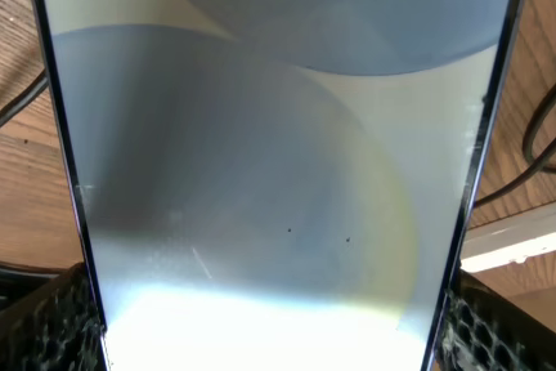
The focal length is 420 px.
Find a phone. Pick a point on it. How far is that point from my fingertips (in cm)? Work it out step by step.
Where the fingertips would meet: pixel (272, 288), depth: about 9.5 cm
Phone: pixel (277, 49), depth: about 6.3 cm
Ahead = object depth - fingertip depth = 6.3 - 9.5 = -3.2 cm
Right of the fingertips: about 0.1 cm
Down from the fingertips: about -4.7 cm
Distance = sqrt(ahead^2 + right^2 + down^2) = sqrt((-3.2)^2 + 0.1^2 + (-4.7)^2) = 5.7 cm
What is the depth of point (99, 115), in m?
0.070
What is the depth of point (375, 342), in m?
0.088
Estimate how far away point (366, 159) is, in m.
0.070
